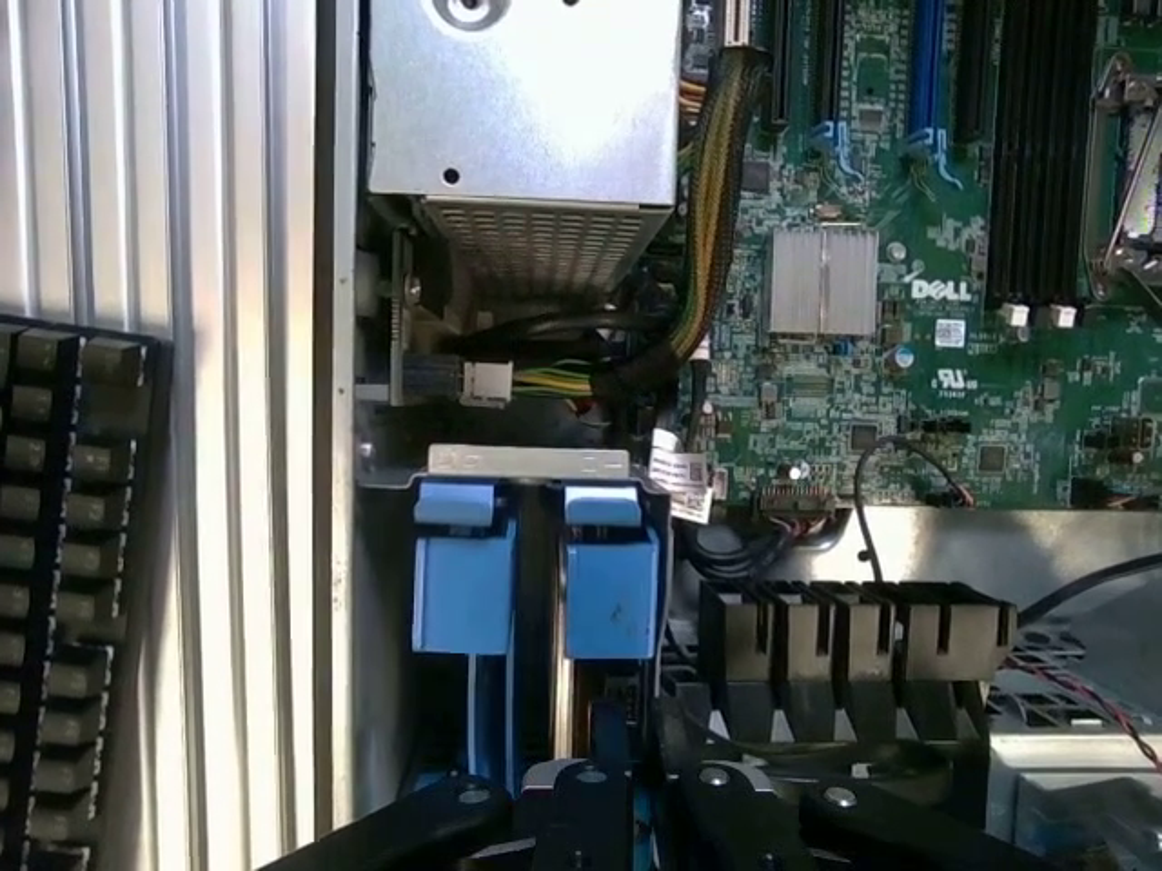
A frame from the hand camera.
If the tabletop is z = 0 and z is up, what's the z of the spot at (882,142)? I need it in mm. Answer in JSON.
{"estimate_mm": 17}
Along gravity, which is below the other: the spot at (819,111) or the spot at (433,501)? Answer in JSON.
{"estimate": "spot at (819,111)"}
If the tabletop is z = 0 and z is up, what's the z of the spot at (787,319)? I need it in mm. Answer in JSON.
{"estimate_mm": 26}
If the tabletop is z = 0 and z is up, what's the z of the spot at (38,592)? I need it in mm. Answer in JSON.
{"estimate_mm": 38}
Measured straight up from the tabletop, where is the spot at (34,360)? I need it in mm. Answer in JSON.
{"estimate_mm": 38}
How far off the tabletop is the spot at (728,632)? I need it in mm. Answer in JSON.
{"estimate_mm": 92}
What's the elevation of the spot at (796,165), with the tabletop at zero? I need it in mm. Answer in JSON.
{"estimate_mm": 17}
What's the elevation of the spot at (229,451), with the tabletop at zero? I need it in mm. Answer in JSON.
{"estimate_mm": 0}
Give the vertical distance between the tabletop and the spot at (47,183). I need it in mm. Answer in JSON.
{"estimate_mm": 0}
